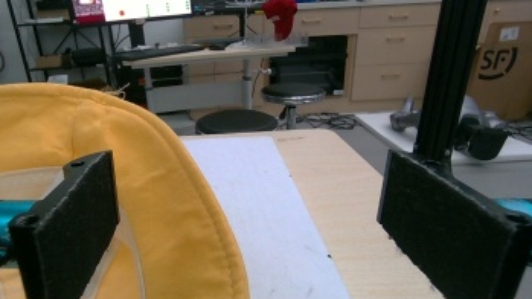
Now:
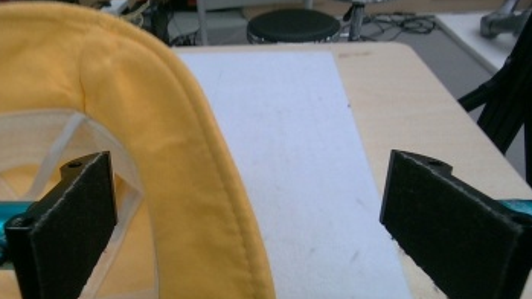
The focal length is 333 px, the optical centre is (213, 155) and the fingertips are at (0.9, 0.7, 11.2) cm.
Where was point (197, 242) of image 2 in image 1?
[179, 244]
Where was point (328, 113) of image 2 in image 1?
[273, 182]
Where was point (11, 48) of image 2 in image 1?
[11, 117]
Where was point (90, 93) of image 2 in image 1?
[80, 150]
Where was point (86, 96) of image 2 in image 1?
[75, 153]
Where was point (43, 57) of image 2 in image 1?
[39, 124]
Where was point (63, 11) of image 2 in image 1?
[60, 89]
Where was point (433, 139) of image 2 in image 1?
[361, 199]
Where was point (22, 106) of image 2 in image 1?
[13, 166]
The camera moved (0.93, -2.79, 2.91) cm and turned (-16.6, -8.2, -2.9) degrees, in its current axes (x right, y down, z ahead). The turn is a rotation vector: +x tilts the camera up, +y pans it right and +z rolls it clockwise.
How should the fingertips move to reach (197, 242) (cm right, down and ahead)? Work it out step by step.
In image 1: (179, 244)
Lens distortion: small
Without the rotation = (179, 244) rotated by (16.6, 8.2, 2.9) degrees = (226, 145)
Disparity in y = 145 − 242 = -97 px
Pixels from centre = 145 − 155 = -10 px
Depth = (focal length × move down − pixels from centre × move ahead) ÷ disparity = (333 × (-2.79) − (-10) × 2.91) ÷ (-97) = (-929.07 − (-29.1)) ÷ (-97) = -899.97 ÷ (-97) = 9.3 cm
Right of the camera = (x − centre x) × depth ÷ focal length = (197 − 213) × 9.3 ÷ 333 = -0.4 cm
Down from the camera = (y − centre y) × depth ÷ focal length = (242 − 155) × 9.3 ÷ 333 = 2.4 cm
From the fingertips = (right, down, depth) − fingertips = (-0.4, 2.4, 9.3) − (0.9, 0.7, 11.2) = (-1.3, 1.7, -1.9) cm
Between the fingers? maybe
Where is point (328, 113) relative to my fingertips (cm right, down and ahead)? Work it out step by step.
In image 1: (273, 182)
Lens distortion: small
Without the rotation = (273, 182) rotated by (16.6, 8.2, 2.9) degrees = (327, 88)
Disparity in y = 88 − 113 = -25 px
Pixels from centre = 88 − 155 = -67 px
Depth = (focal length × move down − pixels from centre × move ahead) ÷ disparity = (333 × (-2.79) − (-67) × 2.91) ÷ (-25) = (-929.07 − (-194.97)) ÷ (-25) = -734.1 ÷ (-25) = 29.4 cm
Right of the camera = (x − centre x) × depth ÷ focal length = (328 − 213) × 29.4 ÷ 333 = 10.2 cm
Down from the camera = (y − centre y) × depth ÷ focal length = (113 − 155) × 29.4 ÷ 333 = -3.7 cm
From the fingertips = (right, down, depth) − fingertips = (10.2, -3.7, 29.4) − (0.9, 0.7, 11.2) = (9.3, -4.4, 18.2) cm
Between the fingers? no
